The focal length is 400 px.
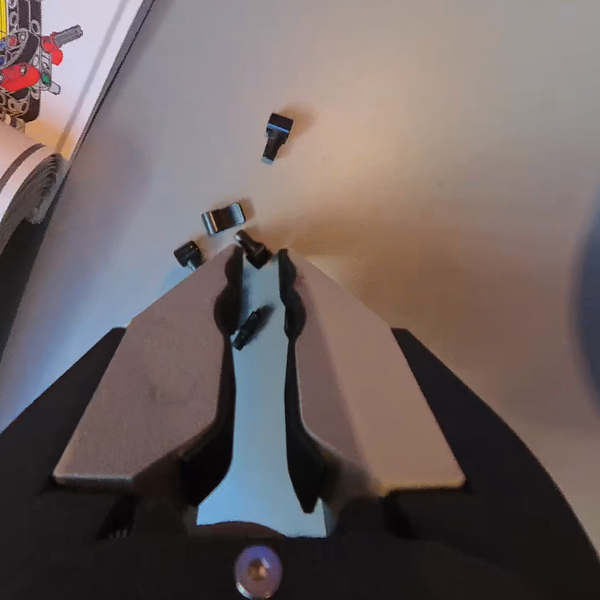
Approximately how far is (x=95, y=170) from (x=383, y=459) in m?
0.142

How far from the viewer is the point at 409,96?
0.146 m

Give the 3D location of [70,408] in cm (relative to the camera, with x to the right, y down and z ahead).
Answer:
(-4.3, 2.0, 7.2)

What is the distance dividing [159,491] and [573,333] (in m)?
0.162

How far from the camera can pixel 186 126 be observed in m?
0.145

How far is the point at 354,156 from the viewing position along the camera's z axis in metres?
0.149

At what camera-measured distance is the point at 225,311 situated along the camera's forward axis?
0.340 ft

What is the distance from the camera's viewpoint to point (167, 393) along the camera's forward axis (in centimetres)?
7.7

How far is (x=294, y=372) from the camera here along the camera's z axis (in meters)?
0.086

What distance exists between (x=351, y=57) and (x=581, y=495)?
0.193 metres

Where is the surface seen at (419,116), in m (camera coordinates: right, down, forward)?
(0.042, -0.066, 0.148)

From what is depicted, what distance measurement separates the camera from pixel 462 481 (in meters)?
0.067

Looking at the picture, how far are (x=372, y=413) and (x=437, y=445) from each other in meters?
0.012

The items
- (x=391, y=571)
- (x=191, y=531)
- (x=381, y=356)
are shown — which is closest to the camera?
(x=391, y=571)

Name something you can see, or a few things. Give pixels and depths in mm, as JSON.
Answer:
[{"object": "small black pin", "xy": [252, 251], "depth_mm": 150}]

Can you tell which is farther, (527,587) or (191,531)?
(191,531)

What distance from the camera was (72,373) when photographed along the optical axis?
0.079 m
